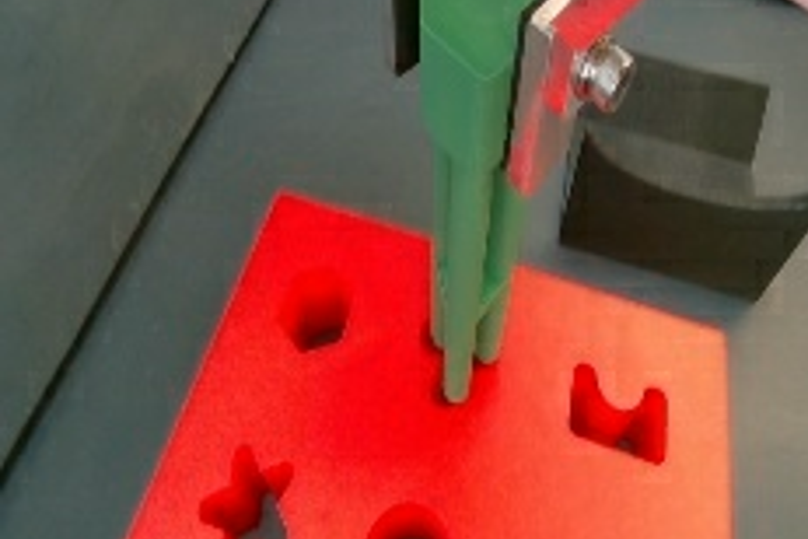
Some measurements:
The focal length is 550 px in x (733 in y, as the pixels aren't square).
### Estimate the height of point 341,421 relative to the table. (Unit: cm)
4.9 cm

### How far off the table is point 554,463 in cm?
4.9 cm

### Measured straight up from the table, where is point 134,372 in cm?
0.0 cm

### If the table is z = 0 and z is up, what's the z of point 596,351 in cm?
4.9 cm

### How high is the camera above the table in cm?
27.8 cm

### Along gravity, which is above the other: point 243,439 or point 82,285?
Point 243,439

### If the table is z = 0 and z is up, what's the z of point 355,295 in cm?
4.9 cm

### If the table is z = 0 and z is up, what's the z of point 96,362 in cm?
0.0 cm

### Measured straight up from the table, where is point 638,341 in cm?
4.9 cm

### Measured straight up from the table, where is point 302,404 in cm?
5.0 cm

